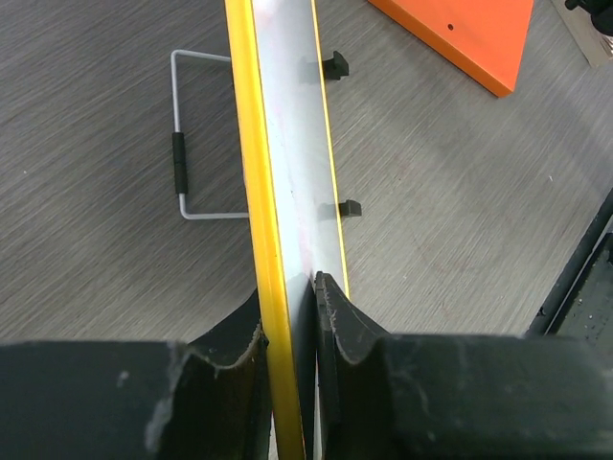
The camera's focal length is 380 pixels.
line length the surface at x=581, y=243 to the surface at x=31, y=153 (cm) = 65.5
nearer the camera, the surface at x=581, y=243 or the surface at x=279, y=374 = surface at x=279, y=374
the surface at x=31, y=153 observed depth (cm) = 29.1
